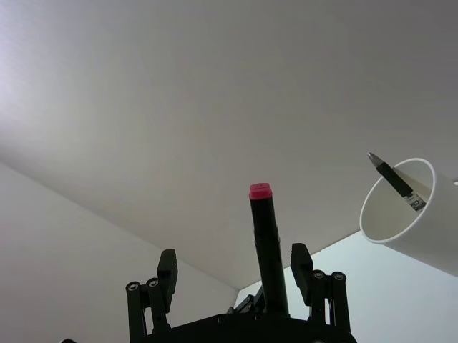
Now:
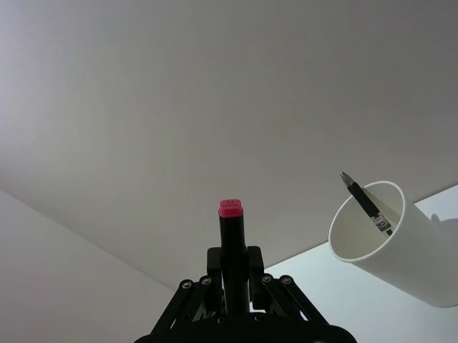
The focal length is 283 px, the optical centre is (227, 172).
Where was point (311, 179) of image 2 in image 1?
[343, 162]
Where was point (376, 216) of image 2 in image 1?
[409, 195]
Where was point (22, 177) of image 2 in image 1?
[77, 181]
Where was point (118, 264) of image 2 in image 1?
hidden
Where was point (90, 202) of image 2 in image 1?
[136, 200]
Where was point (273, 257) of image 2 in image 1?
[313, 244]
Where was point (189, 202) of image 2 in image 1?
[225, 194]
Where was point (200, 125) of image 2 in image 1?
[228, 119]
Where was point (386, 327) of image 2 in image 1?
[431, 311]
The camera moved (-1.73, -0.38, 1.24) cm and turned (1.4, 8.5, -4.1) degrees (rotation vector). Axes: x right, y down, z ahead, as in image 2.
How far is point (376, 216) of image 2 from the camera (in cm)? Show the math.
Same point in image 1: (409, 195)
Lens distortion: small
Corrected for the turn = (409, 195) rotated by (-1.4, -8.5, 4.1) degrees = (353, 211)
Shift in x = 353 - 376 = -23 px
Pixels from centre = 353 - 227 = 126 px
Depth = (focal length × move right - pixels from centre × move ahead) / shift = (283 × (-1.73) - 126 × 1.24) / (-23) = (-489.59 - 156.24) / (-23) = -645.83 / (-23) = 28.1 cm
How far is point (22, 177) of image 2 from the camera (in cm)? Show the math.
Same point in image 1: (77, 181)
Lens distortion: small
Corrected for the turn = (77, 181) rotated by (-1.4, -8.5, 4.1) degrees = (18, 176)
Shift in x = 18 - 22 = -4 px, too small to triangulate
Depth ≈ 66.2 cm
